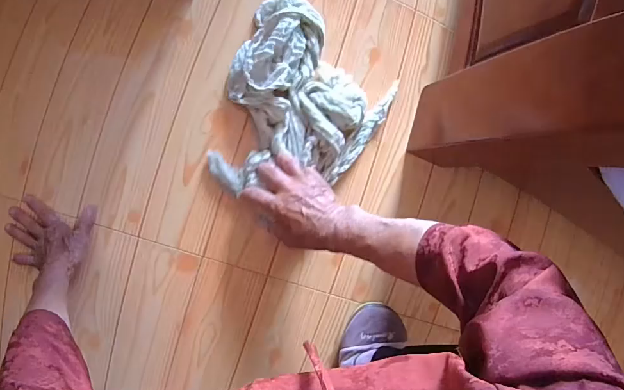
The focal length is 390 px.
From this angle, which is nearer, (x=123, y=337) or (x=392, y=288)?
(x=123, y=337)

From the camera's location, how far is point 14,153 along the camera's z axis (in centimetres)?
47.5

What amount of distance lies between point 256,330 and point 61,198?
0.361m

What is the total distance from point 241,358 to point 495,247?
0.417 m

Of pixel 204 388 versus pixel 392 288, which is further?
pixel 392 288

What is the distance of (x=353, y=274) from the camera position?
60.4cm

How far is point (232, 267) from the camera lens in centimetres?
55.8

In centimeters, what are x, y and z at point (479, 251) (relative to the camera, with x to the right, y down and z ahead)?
(15.4, 4.6, 33.4)

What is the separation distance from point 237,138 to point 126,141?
16.2cm

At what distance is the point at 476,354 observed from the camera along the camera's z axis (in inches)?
10.35

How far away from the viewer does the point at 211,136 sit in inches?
21.55

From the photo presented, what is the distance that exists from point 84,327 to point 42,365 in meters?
0.262

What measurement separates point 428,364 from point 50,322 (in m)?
0.368

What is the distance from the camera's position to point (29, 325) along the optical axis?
309 mm

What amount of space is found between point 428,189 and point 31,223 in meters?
0.627

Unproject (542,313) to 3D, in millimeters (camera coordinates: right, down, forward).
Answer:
(174, 79, 246)

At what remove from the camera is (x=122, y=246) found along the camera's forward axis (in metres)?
0.519

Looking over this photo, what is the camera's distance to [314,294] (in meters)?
0.586

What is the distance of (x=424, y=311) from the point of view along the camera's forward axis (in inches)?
25.21

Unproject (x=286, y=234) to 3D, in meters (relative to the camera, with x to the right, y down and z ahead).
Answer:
(-0.030, 0.047, 0.476)
